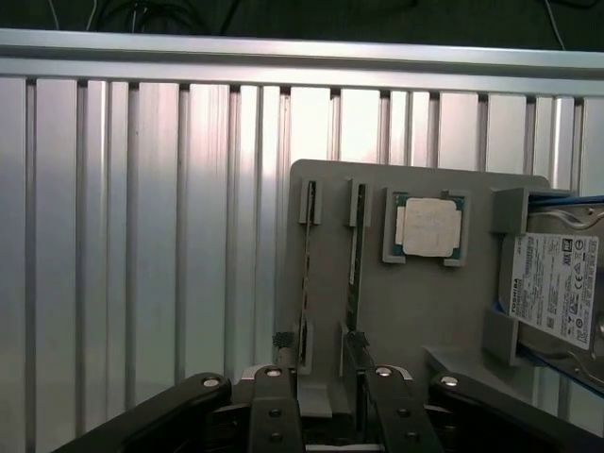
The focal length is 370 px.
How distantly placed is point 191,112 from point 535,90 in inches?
10.99

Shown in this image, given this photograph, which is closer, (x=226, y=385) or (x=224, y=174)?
(x=226, y=385)

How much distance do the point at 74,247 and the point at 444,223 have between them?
28.9 centimetres

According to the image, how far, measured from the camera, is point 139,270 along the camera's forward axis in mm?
294

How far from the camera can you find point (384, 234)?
28.1cm

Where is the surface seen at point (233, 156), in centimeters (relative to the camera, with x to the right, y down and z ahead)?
(-5.4, -6.0, 29.7)

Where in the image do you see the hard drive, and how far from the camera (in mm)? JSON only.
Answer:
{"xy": [555, 283], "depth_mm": 226}

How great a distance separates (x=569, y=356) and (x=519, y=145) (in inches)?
6.61

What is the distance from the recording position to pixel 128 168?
0.966ft

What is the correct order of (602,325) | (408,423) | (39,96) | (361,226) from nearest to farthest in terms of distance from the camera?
(408,423), (602,325), (361,226), (39,96)

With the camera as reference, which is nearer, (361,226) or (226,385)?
(226,385)

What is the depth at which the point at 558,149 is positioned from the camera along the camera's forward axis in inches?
11.84

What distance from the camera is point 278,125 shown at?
296mm

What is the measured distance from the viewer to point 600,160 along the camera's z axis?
302 millimetres

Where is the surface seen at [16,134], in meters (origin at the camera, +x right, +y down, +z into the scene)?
(-0.225, -0.076, 0.290)

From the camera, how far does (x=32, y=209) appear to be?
0.960 feet

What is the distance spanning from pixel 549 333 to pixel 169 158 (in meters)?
0.293

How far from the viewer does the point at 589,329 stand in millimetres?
199
